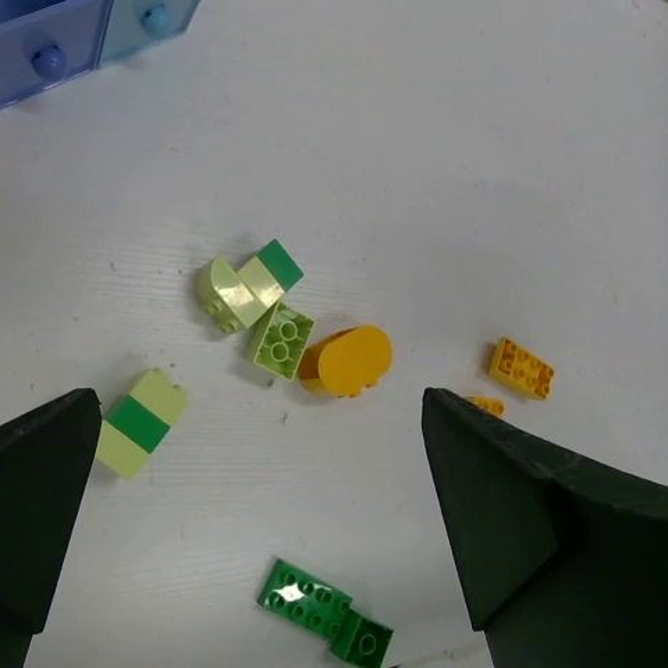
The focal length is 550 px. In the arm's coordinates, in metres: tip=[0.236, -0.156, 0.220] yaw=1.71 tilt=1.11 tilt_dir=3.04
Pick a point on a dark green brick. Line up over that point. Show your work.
Dark green brick: pixel (130, 416)
Going straight down, the gripper lands at: (135, 417)
Gap right in the picture ≈ -0.003 m
Gap up in the picture ≈ 0.000 m
Picture right, in the arm's axes = (cos(yaw), sin(yaw)) = (cos(1.71), sin(1.71)) = (-0.139, 0.990)
Picture up, in the arm's axes = (-sin(yaw), cos(yaw)) = (-0.990, -0.139)
Move = gap right × picture right + gap up × picture up = -0.003 × (-0.139, 0.990) + 0.000 × (-0.990, -0.139) = (0.000, -0.003) m
Target = tip + move = (0.236, -0.156) + (0.000, -0.003) = (0.236, -0.159) m
Distance to move = √(0.000² + (-0.003)²) = 0.003 m
Lined up before moving (within 0.02 m)? 0.003 < 0.02, so yes
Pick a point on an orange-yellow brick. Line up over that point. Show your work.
Orange-yellow brick: pixel (519, 369)
Going straight down, the gripper lands at: (135, 417)
Gap right in the picture ≈ 0.321 m
Gap up in the picture ≈ 0.042 m
Picture right, in the arm's axes = (cos(yaw), sin(yaw)) = (cos(1.71), sin(1.71)) = (-0.139, 0.990)
Picture up, in the arm's axes = (-sin(yaw), cos(yaw)) = (-0.990, -0.139)
Move = gap right × picture right + gap up × picture up = 0.321 × (-0.139, 0.990) + 0.042 × (-0.990, -0.139) = (-0.086, 0.312) m
Target = tip + move = (0.236, -0.156) + (-0.086, 0.312) = (0.150, 0.156) m
Distance to move = √((-0.086)² + 0.312²) = 0.324 m
Lined up before moving (within 0.02 m)? 0.324 ≥ 0.02, so no
